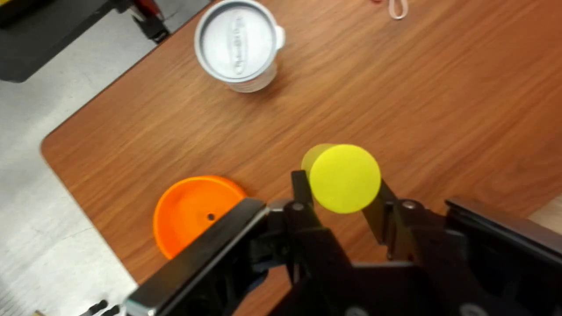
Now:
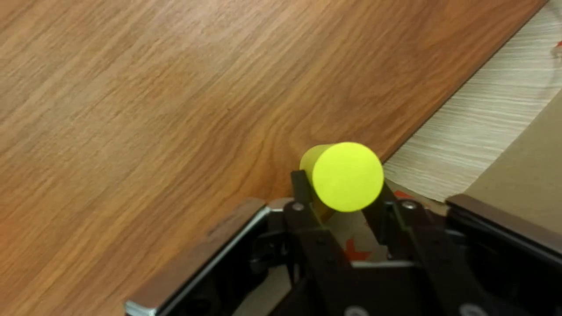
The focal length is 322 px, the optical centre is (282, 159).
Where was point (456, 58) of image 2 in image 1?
out of view
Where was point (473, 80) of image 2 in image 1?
out of view
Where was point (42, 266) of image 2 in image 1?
hidden
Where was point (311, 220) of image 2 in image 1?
on the gripper
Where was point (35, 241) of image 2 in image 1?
hidden
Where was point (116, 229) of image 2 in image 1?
[359, 231]
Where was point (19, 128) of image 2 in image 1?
hidden
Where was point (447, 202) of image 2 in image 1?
on the gripper
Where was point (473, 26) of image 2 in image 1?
out of view
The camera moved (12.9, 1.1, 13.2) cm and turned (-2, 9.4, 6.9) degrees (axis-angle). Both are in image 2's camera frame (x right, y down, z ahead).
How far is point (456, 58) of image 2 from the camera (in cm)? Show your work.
In image 1: out of view, so can't triangulate
Depth by eye ≈ 20.6 cm
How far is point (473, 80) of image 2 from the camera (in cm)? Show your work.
In image 1: out of view, so can't triangulate
Depth by eye ≈ 21.6 cm
